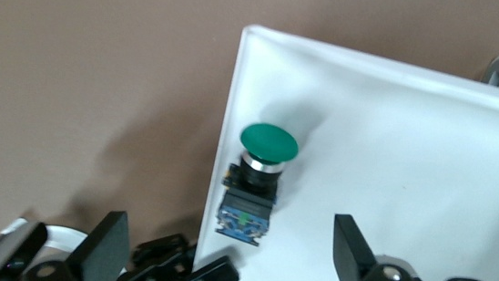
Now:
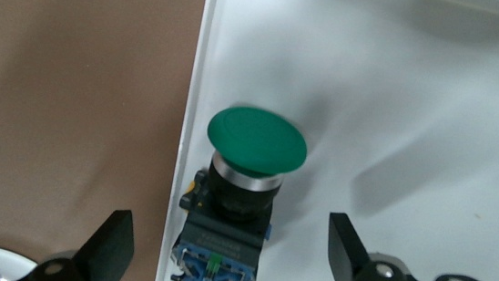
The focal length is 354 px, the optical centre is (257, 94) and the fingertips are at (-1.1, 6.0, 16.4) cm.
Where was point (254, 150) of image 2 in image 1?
[266, 148]
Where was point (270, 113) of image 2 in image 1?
[277, 127]
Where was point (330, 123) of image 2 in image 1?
[313, 132]
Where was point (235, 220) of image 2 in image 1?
[256, 191]
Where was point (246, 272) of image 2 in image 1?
[262, 223]
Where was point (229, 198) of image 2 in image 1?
[253, 177]
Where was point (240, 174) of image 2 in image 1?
[259, 163]
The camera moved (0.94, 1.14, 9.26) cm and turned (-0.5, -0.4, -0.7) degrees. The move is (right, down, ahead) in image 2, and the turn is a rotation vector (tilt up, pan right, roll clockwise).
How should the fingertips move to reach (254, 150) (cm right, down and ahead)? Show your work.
In image 1: (266, 148)
Lens distortion: small
Corrected for the turn = (266, 148) rotated by (0.5, 0.4, 0.7) degrees = (268, 145)
Shift in x = 268 - 254 = 14 px
Pixels from centre = 268 - 257 = 11 px
Depth = (focal length * move right - pixels from centre * move ahead) / shift = (354 * 0.94 - 11 * 9.26) / 14 = (332.76 - 101.86) / 14 = 230.9 / 14 = 16.5 cm
Right of the camera = (x - centre x) * depth / focal length = (254 - 257) * 16.5 / 354 = -0.1 cm
Down from the camera = (y - centre y) * depth / focal length = (150 - 94) * 16.5 / 354 = 2.6 cm
Offset = (right, down, depth) - fingertips = (-0.1, 2.6, 16.5) - (-1.1, 6.0, 16.4) = (1.0, -3.4, 0.1) cm
Would closing now pinch that exact spot? no
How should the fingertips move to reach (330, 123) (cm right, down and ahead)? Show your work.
In image 1: (313, 132)
Lens distortion: small, but the shift is too small to rely on once the turn is undone
Depth by eye ~ 19.1 cm
Right of the camera = (x - centre x) * depth / focal length = (330 - 257) * 19.1 / 354 = 3.9 cm
Down from the camera = (y - centre y) * depth / focal length = (123 - 94) * 19.1 / 354 = 1.6 cm
Offset = (right, down, depth) - fingertips = (3.9, 1.6, 19.1) - (-1.1, 6.0, 16.4) = (5.0, -4.4, 2.7) cm
Would closing now pinch that exact spot? no
